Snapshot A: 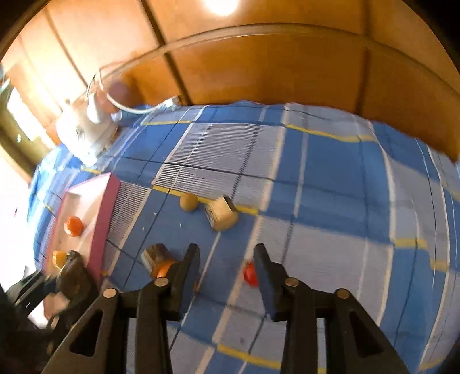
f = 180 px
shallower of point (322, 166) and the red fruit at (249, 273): the red fruit at (249, 273)
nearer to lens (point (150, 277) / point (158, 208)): point (150, 277)
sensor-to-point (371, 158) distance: 185 millimetres
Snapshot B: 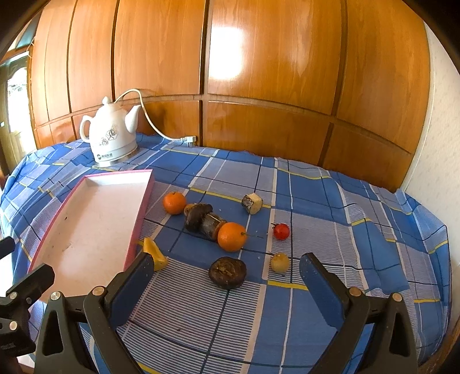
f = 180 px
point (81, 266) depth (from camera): 184 millimetres
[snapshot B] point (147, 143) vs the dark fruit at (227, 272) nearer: the dark fruit at (227, 272)
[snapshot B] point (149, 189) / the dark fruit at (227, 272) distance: 216 millimetres
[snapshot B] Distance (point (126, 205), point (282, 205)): 301 millimetres
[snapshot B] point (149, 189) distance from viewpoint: 313 millimetres
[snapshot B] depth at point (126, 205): 295 millimetres
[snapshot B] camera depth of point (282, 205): 337 millimetres
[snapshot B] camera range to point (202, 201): 333 millimetres
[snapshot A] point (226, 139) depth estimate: 276 millimetres
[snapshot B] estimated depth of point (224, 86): 429 millimetres
